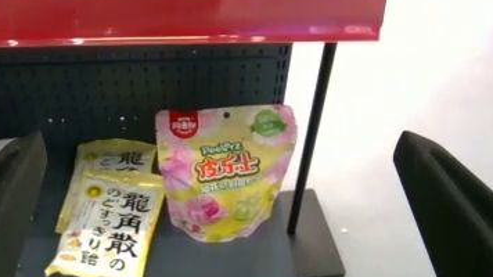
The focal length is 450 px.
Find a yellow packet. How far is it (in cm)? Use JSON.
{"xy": [108, 234], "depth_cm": 64.3}
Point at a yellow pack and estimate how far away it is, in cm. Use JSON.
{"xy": [226, 147], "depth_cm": 56.6}
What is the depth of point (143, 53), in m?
0.698
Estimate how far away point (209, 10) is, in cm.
30.5
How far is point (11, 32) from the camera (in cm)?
30.9
